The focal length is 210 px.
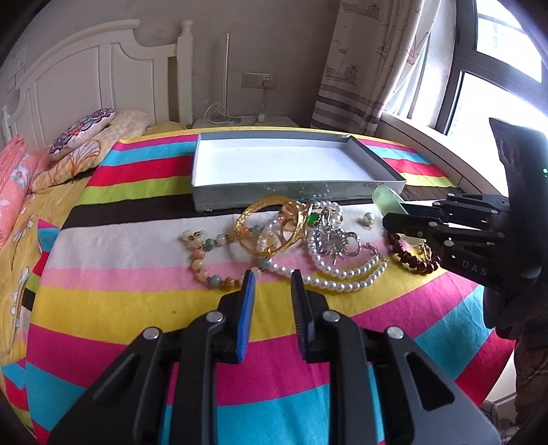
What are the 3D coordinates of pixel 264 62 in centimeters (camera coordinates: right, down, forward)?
(-4.7, -84.5, 86.1)

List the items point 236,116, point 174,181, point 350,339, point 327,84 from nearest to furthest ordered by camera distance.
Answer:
point 350,339, point 174,181, point 327,84, point 236,116

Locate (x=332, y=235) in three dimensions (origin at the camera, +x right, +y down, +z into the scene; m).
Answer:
(0.057, 0.010, 0.198)

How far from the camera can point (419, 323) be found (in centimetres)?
14.1

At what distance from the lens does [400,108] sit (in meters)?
0.663

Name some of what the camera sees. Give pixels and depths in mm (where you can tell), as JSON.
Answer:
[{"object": "silver brooch", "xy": [334, 241], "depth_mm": 194}, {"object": "pearl necklace", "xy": [343, 276]}, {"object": "dark red bead bracelet", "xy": [411, 257]}, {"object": "white headboard", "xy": [86, 75]}, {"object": "pale green jade bangle", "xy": [387, 202]}, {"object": "pastel bead bracelet", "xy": [197, 265]}]

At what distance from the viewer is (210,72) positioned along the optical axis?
83.3 centimetres

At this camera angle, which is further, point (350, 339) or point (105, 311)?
point (105, 311)

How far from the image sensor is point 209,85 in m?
0.880

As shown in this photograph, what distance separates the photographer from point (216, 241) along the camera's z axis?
186 millimetres

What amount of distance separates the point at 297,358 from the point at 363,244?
0.439ft

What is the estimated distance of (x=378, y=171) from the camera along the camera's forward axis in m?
0.320

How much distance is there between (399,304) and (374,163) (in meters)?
0.255

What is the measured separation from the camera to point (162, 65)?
699 mm

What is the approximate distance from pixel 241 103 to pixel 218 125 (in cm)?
24.9

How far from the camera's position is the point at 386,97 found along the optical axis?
0.553m

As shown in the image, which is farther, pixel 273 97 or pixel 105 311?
pixel 273 97

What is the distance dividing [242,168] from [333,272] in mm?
191
